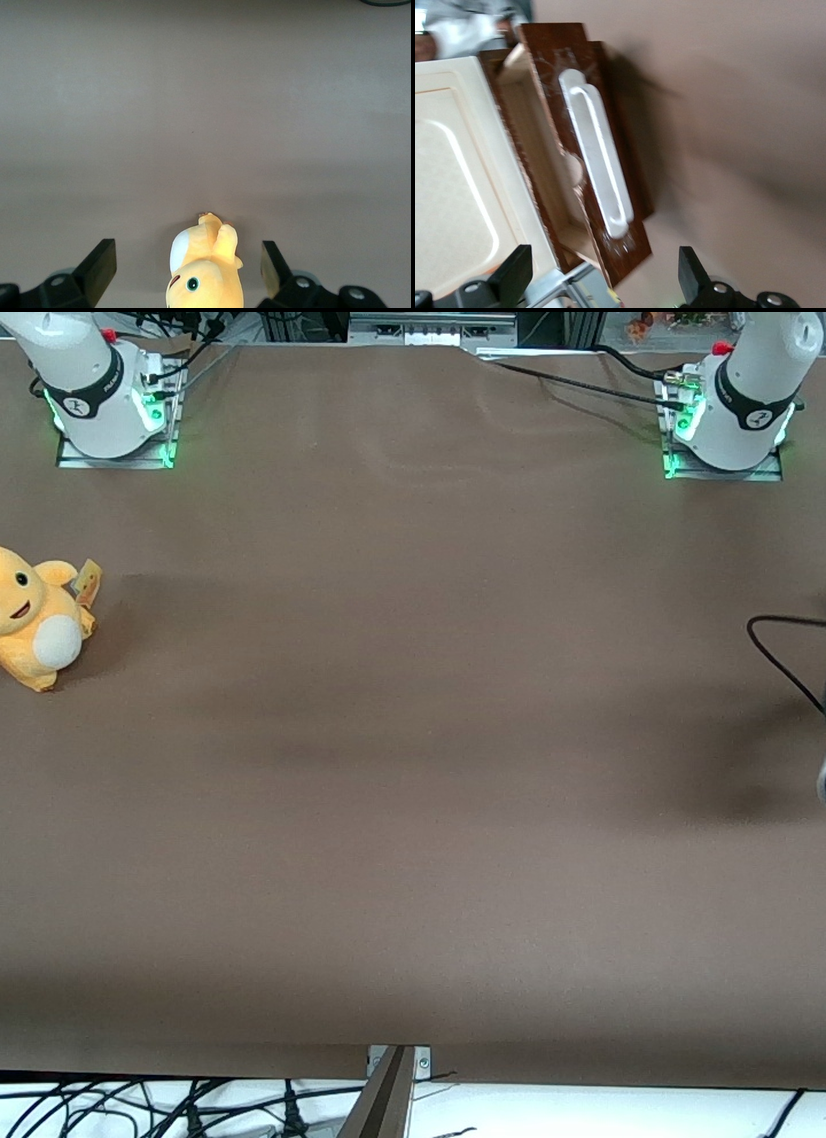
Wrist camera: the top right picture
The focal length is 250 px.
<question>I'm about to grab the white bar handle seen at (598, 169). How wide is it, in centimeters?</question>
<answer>4.0 cm</answer>
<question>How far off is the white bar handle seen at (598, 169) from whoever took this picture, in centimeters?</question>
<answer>29.1 cm</answer>
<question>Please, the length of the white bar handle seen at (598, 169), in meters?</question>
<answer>0.215 m</answer>
